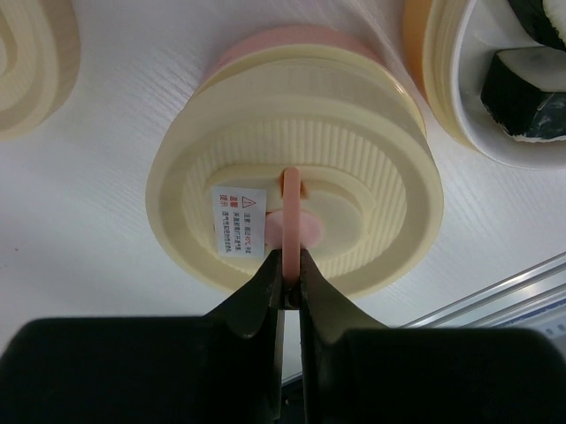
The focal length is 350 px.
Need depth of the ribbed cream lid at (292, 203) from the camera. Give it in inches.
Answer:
Looks like 4.8 inches.
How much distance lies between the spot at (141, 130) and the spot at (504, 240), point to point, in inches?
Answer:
My estimate is 10.3 inches.
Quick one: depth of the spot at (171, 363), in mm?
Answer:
That's 31 millimetres.
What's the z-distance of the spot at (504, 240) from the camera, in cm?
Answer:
I'd say 25.8 centimetres.
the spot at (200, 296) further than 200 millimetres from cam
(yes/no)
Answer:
yes
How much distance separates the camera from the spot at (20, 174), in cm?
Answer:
20.4 centimetres from the camera.
